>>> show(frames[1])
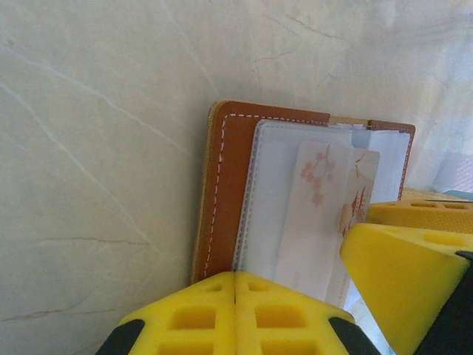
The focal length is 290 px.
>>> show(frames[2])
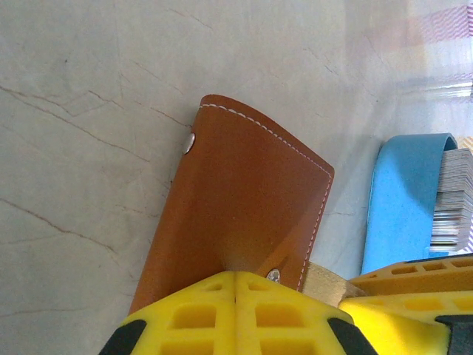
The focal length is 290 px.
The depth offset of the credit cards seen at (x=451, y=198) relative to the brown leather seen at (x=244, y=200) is 9.2 centimeters.
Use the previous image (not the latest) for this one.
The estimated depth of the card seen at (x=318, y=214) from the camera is 11.1 centimeters.
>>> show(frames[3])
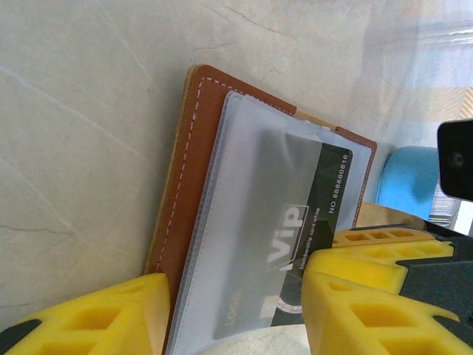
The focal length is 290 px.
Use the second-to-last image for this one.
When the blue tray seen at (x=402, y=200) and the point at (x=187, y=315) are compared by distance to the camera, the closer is the point at (x=187, y=315).
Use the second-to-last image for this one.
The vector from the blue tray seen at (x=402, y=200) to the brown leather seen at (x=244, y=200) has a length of 15.7 centimeters.
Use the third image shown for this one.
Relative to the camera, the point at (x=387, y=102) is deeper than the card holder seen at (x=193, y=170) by 15.2 centimeters.
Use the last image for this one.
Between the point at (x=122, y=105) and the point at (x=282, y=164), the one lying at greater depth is the point at (x=282, y=164).
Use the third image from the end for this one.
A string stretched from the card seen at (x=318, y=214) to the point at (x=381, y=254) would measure 2.6 centimeters.
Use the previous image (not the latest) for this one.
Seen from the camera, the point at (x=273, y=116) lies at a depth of 12.8 centimeters.
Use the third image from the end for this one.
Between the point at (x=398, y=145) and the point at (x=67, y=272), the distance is 16.8 centimeters.
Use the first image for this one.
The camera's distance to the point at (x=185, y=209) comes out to 8.2 centimeters.
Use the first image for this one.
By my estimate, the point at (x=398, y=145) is 16.3 centimeters from the camera.
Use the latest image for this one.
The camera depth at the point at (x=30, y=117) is 6.2 centimeters.
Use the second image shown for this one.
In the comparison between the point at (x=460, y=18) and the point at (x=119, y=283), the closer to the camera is the point at (x=119, y=283).
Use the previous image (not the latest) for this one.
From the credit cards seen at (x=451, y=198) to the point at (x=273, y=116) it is 14.3 centimeters.
